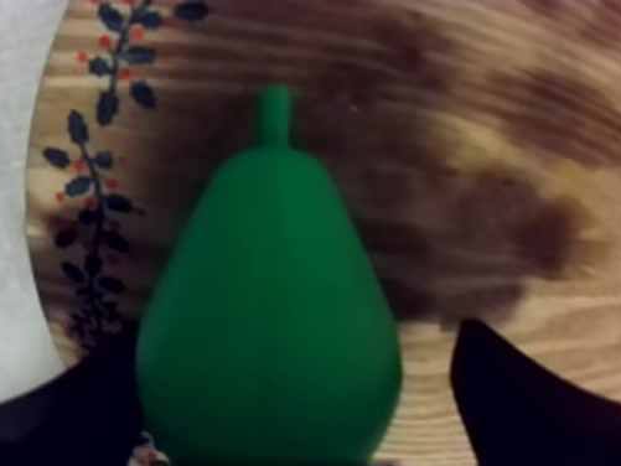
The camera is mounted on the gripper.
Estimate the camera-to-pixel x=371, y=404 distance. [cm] ~8.6 cm
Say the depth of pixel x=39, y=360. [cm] ~14.5 cm
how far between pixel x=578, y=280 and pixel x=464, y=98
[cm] ~7.5 cm
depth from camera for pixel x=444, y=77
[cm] ~11.3 cm
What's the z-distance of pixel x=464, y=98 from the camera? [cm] ~11.6 cm
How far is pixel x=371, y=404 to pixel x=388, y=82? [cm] ~7.5 cm
